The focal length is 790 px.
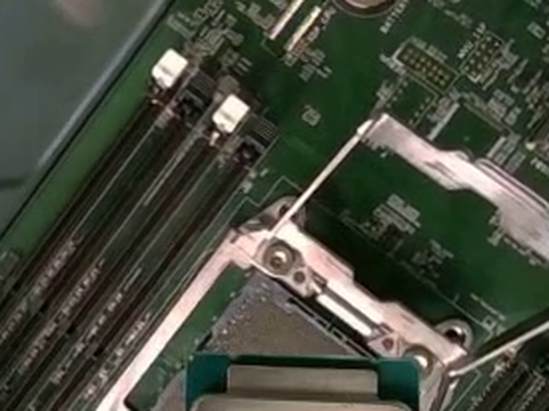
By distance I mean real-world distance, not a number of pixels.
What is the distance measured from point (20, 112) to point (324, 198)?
9.1 cm

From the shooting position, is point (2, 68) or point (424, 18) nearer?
point (2, 68)

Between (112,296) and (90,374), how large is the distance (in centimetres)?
2.3

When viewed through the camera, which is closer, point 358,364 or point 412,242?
point 358,364

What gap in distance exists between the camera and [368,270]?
0.752 feet

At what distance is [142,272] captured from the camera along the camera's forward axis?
227 millimetres

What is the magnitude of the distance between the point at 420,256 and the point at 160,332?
0.075 meters

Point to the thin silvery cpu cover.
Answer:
(474, 184)

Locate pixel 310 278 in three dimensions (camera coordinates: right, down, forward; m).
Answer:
(0.009, 0.020, 0.224)

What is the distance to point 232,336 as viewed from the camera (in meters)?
0.225

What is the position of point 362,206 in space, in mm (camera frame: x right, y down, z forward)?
(24, 0, 228)

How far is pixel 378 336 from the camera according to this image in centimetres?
22.4

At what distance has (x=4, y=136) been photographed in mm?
177

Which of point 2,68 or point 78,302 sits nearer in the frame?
point 2,68

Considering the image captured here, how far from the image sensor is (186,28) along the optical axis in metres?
0.226

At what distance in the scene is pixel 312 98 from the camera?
0.745ft

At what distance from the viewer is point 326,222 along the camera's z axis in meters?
0.229

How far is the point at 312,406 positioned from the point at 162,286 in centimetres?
8.4
